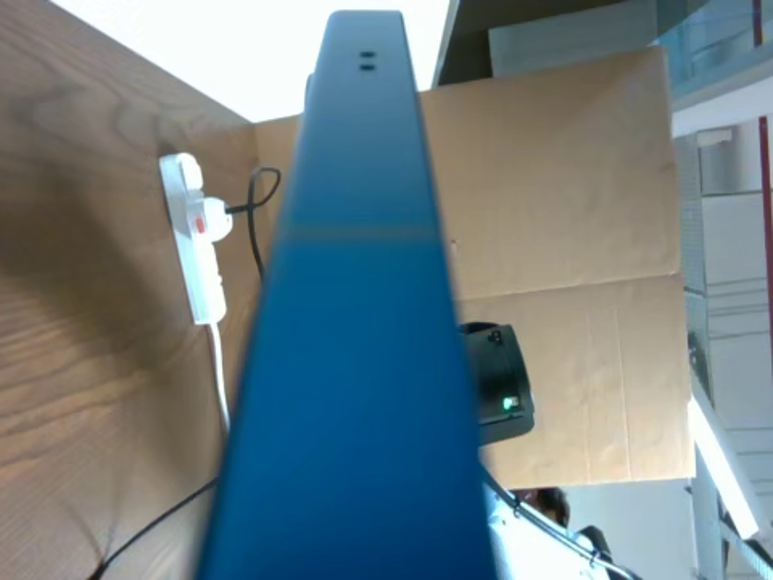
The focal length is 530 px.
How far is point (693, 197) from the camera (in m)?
2.965
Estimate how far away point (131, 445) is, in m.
0.474
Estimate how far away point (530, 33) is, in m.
2.699
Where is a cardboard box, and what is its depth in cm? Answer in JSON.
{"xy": [549, 139], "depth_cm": 94.4}
